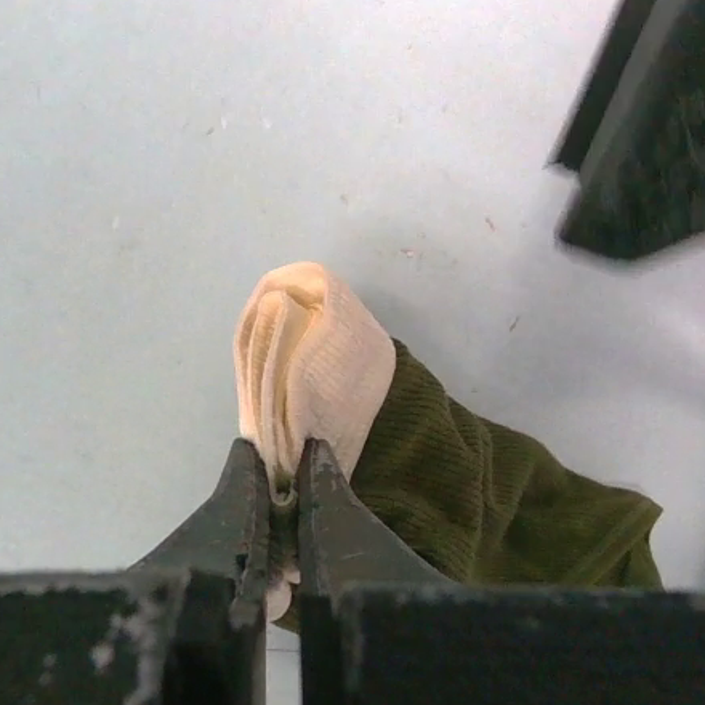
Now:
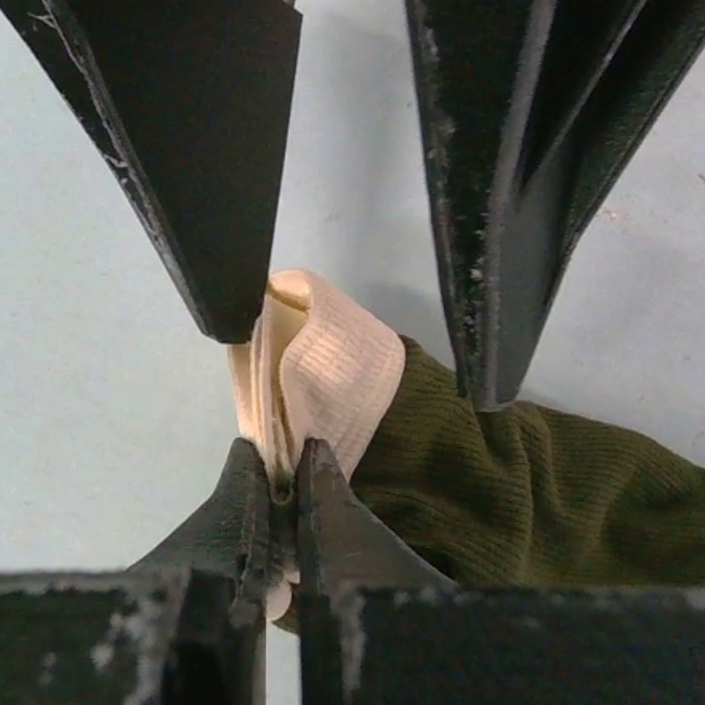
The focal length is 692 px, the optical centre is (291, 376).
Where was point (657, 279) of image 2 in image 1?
[450, 318]
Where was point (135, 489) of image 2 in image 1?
out of view
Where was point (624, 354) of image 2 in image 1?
hidden
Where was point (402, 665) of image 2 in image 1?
on the gripper
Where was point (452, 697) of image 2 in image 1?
on the gripper
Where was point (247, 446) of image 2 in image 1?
on the gripper
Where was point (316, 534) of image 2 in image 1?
on the gripper
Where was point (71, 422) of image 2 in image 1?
out of view
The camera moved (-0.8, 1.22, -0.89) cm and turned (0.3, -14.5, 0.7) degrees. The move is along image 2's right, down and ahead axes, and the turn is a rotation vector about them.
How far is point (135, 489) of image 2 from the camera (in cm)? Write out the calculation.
Match in image 1: out of view, so can't triangulate
Estimated depth ≈ 17.7 cm
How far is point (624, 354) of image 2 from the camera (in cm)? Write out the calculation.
Match in image 1: hidden, so can't triangulate
Estimated depth ≈ 21.9 cm
